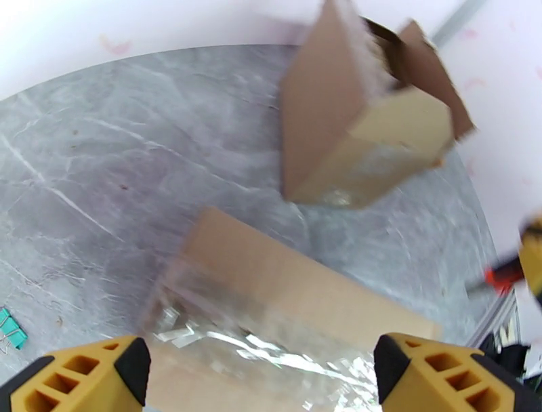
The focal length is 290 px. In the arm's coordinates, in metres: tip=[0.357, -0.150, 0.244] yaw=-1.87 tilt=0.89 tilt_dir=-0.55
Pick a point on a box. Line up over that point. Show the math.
Box: pixel (354, 139)
Going straight down, the gripper lands at: (231, 337)
Gap right in the image ~ 0.108 m
Gap up in the image ~ 0.163 m
Image right, in the arm's axes = (cos(yaw), sin(yaw)) = (cos(-1.87), sin(-1.87)) = (-0.295, -0.956)
Image up, in the arm's axes = (-sin(yaw), cos(yaw)) = (0.956, -0.295)
Move = gap right * image right + gap up * image up = 0.108 * (-0.295, -0.956) + 0.163 * (0.956, -0.295) = (0.124, -0.151) m
Target = tip + move = (0.357, -0.150) + (0.124, -0.151) = (0.481, -0.301) m
Distance to move = sqrt(0.124**2 + (-0.151)**2) = 0.195 m
Lined up before moving (within 0.02 m)? 0.195 >= 0.02, so no
